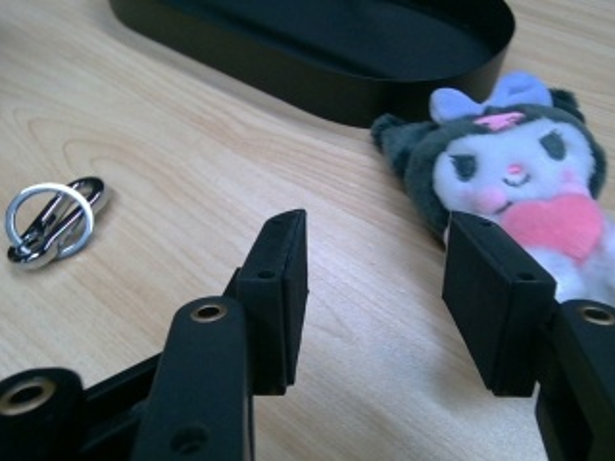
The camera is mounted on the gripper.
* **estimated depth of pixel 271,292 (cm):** 7.4
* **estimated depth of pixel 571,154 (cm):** 13.5
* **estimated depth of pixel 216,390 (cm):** 5.5
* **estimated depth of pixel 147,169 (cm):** 20.5
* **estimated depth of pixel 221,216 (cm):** 18.6
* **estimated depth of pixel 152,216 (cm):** 18.7
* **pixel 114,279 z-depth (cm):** 16.8
